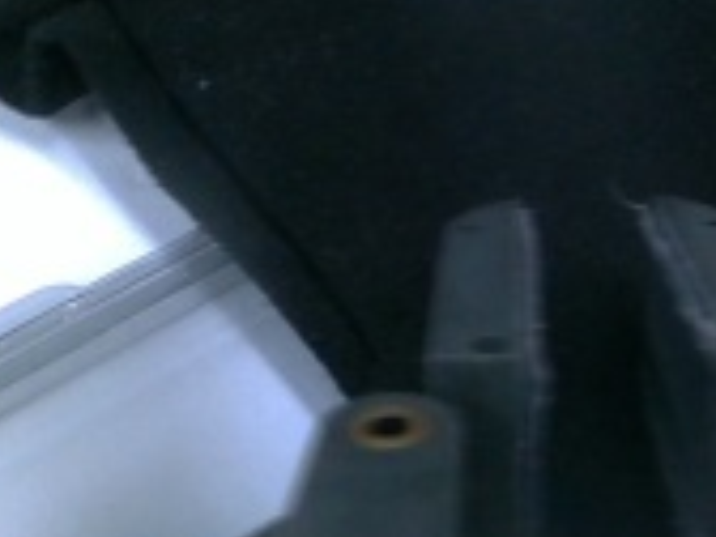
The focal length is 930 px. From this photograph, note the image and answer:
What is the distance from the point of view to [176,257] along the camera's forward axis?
0.413 ft

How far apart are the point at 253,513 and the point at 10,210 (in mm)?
63

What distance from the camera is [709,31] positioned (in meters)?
0.127

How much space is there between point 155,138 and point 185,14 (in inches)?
0.94

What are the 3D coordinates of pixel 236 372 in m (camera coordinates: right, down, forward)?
(-0.015, 0.013, 0.121)

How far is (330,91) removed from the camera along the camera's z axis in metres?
0.129

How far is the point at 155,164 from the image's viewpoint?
12.7cm

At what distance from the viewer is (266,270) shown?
0.110 m

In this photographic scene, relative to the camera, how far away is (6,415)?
124 mm

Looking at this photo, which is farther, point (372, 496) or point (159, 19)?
point (159, 19)

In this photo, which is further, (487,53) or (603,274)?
(487,53)

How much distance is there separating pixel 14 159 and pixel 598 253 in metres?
0.093

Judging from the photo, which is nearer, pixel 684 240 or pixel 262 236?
pixel 684 240

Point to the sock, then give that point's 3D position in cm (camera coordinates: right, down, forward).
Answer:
[458,14], at (1.5, -3.8, 13.8)

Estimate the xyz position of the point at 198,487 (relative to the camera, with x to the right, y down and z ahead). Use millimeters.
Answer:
(-18, 26, 116)

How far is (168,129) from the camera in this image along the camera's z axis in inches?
5.01

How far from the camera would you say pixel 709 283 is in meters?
0.079
